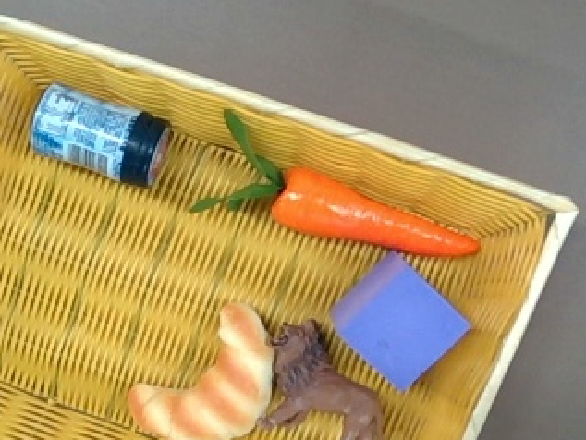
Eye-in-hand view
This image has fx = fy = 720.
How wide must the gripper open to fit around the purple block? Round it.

7 centimeters

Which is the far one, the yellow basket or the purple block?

The yellow basket

